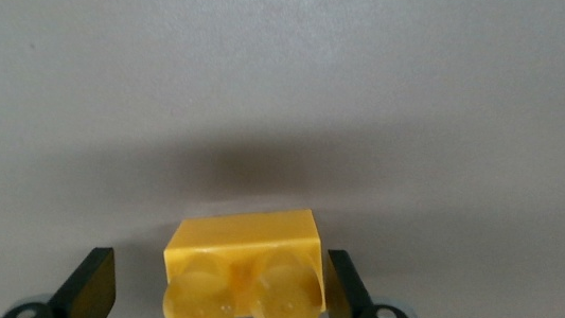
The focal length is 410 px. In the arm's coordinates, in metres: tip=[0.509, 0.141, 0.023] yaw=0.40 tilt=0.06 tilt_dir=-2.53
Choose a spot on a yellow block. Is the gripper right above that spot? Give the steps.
Yellow block: at (240, 264)
Where the gripper would land: (221, 262)
Error right in the image ≈ 0.008 m
Error up in the image ≈ 0.004 m
Image right, in the arm's axes = (cos(yaw), sin(yaw)) = (cos(0.40), sin(0.40)) = (0.921, 0.389)
Image up, in the arm's axes = (-sin(yaw), cos(yaw)) = (-0.389, 0.921)
Move = error right * image right + error up * image up = 0.008 * (0.921, 0.389) + 0.004 * (-0.389, 0.921) = (0.006, 0.007) m
Target = tip + move = (0.509, 0.141) + (0.006, 0.007) = (0.515, 0.148) m
Length of the move = sqrt(0.006^2 + 0.007^2) = 0.009 m
Lined up (within 0.02 m)? 0.009 < 0.02, so yes
